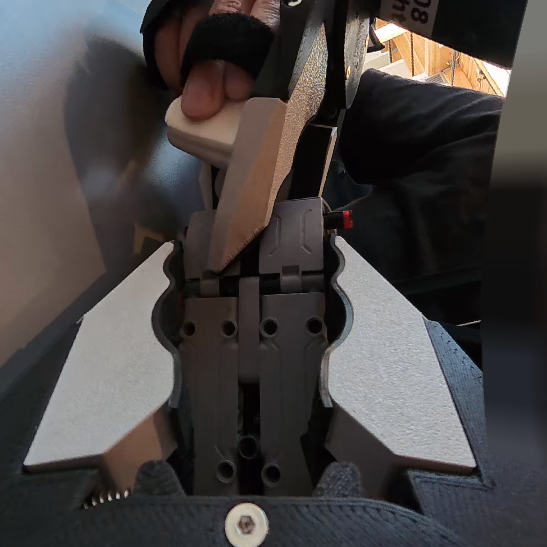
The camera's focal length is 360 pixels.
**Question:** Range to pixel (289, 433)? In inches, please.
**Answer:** About 4.4 inches

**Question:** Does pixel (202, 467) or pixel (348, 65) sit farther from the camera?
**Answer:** Pixel (348, 65)

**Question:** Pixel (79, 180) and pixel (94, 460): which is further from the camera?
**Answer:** Pixel (79, 180)

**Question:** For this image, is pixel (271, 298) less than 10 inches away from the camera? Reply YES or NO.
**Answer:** YES

